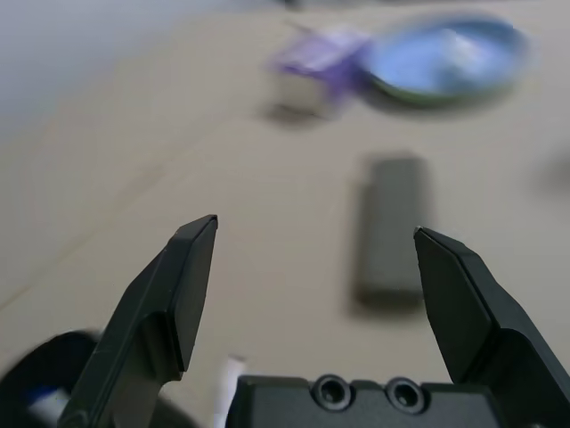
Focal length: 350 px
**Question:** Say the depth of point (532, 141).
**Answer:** 13.5 inches

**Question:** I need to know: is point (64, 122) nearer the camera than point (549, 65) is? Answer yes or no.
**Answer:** no

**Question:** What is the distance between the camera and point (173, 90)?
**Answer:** 25.1 inches

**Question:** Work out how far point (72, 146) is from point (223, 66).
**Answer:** 11.7 inches

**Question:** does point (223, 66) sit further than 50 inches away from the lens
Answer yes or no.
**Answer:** no

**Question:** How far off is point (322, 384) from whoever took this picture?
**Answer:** 2.5 inches

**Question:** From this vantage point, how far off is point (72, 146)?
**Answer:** 23.3 inches

